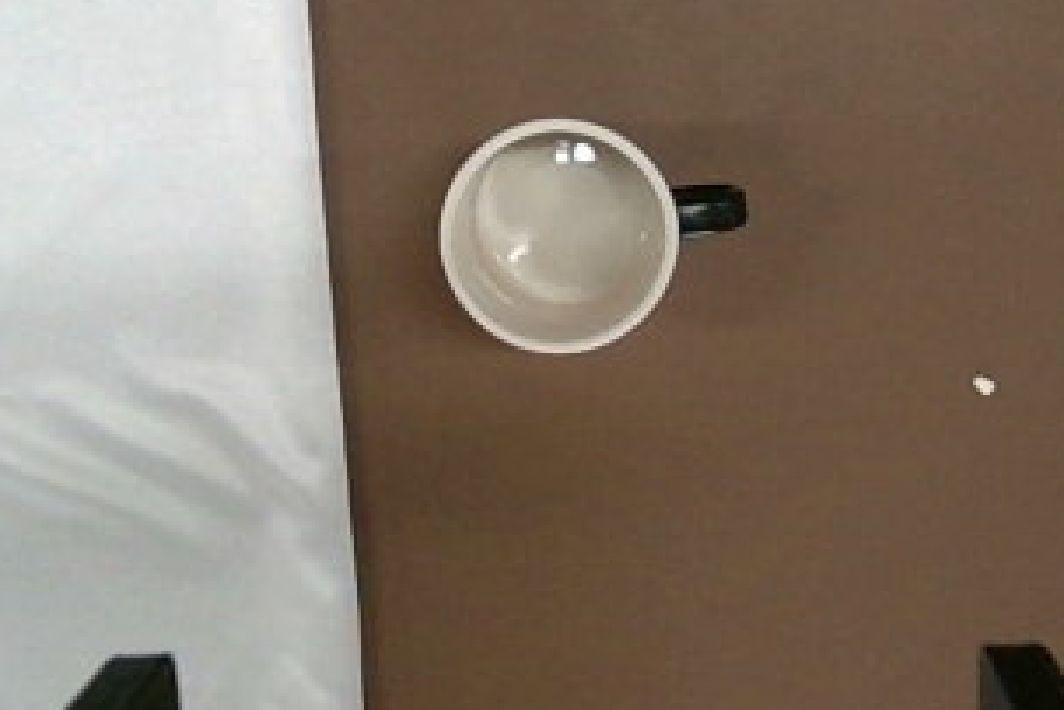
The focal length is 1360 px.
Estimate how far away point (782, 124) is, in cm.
62.9
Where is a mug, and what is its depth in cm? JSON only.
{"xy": [568, 232], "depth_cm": 62.7}
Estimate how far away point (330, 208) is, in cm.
62.4
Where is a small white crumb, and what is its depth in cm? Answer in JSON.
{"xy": [985, 382], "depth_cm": 64.2}
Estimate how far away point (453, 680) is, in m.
0.644
